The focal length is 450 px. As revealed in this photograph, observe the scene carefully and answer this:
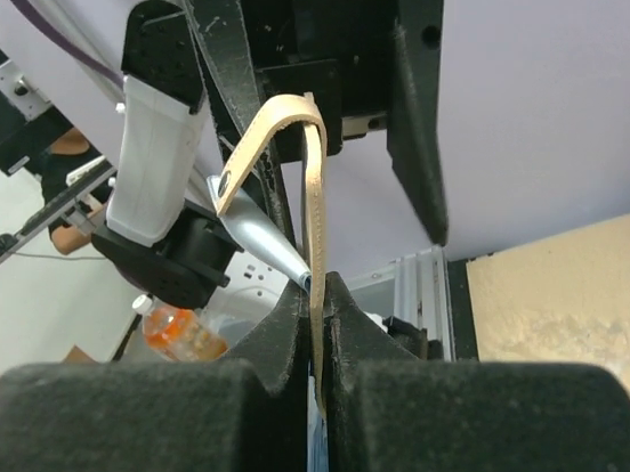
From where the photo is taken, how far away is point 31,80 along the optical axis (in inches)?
36.52

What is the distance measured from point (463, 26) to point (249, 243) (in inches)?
20.22

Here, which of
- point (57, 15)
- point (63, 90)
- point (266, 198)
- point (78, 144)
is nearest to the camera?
point (266, 198)

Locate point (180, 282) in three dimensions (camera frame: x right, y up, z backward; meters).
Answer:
(-0.133, -0.046, -0.447)

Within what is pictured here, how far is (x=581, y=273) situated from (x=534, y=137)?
0.20 m

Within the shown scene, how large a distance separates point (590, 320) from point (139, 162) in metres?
0.55

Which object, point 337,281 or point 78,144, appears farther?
point 78,144

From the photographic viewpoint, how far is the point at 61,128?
42.08 inches

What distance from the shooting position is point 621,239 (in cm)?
61.1

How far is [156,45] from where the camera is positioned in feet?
0.91

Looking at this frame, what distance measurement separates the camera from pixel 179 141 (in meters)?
0.35

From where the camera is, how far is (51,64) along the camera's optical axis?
2.875 feet

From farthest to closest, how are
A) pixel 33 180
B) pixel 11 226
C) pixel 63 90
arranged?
pixel 33 180 → pixel 11 226 → pixel 63 90

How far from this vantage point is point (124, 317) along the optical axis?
304.7 centimetres

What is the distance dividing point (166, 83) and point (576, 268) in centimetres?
58.4

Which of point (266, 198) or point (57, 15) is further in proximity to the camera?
point (57, 15)

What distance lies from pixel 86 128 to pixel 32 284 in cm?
204.1

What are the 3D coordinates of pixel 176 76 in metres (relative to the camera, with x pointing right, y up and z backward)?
(-0.091, 0.105, -0.294)

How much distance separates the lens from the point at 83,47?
0.62 m

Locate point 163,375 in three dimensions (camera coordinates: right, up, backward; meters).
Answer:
(-0.011, -0.011, -0.034)

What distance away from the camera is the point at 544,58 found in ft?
1.80

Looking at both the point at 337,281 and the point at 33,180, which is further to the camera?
the point at 33,180

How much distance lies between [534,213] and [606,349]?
0.24m
